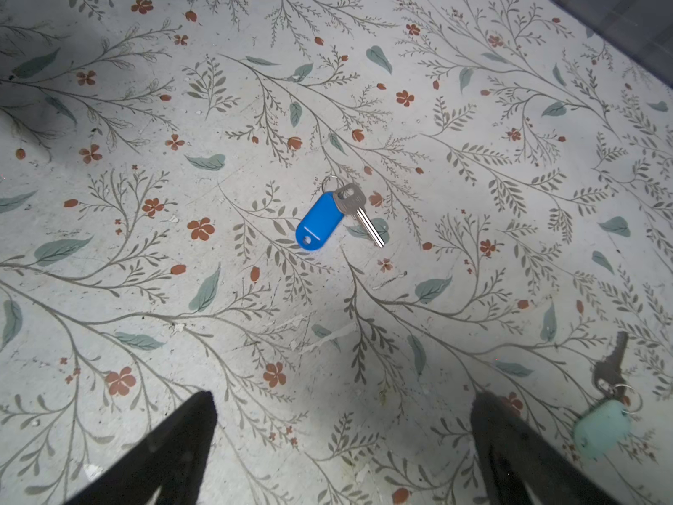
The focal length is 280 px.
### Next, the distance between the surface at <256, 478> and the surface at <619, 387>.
26.3 centimeters.

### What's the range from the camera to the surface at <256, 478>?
16.8 centimeters.

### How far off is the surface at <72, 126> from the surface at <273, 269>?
17.4 centimeters.

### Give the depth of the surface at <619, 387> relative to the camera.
20.8 centimeters.

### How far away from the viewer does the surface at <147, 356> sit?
17.7 centimeters.

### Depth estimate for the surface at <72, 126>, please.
20.7 centimeters.

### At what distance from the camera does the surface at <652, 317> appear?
22.7 centimeters.

